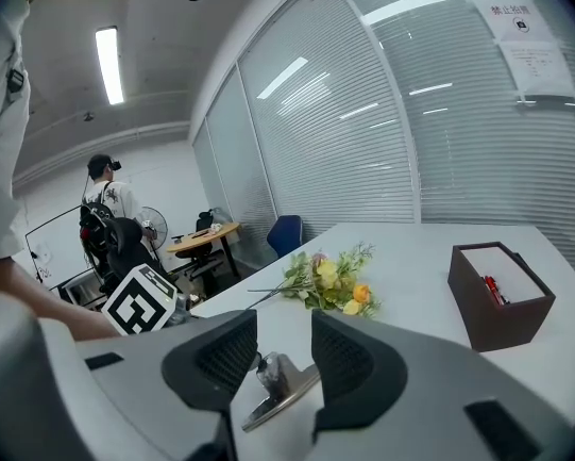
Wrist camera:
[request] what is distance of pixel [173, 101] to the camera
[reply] 234.9 cm
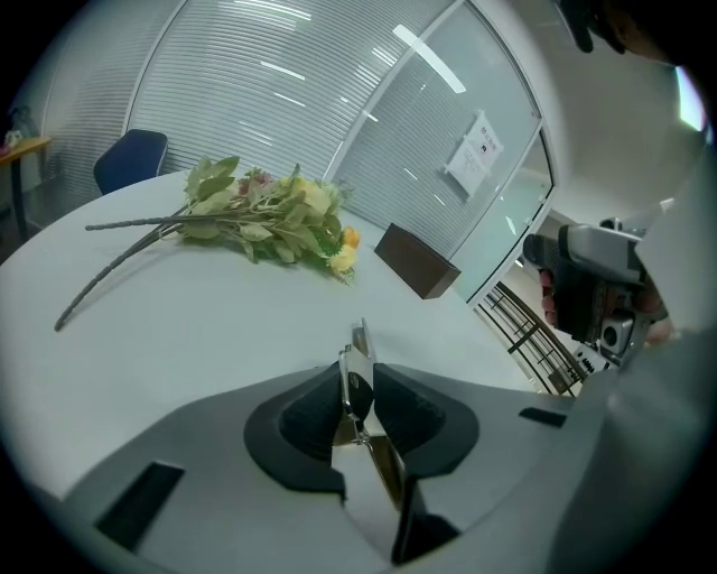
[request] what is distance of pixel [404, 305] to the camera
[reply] 29.9 cm
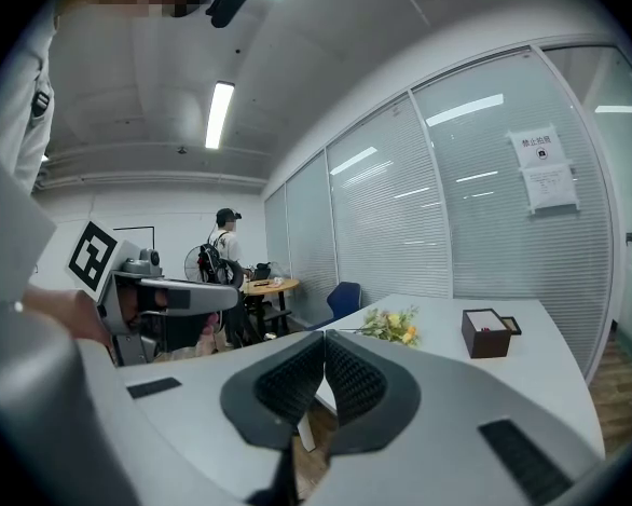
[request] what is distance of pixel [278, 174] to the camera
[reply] 283.2 cm
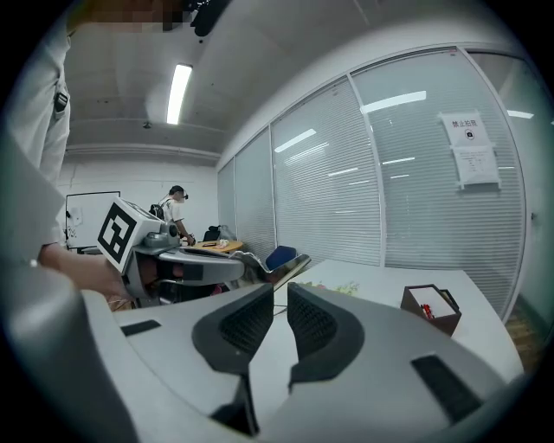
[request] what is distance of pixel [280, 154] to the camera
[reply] 141.5 cm
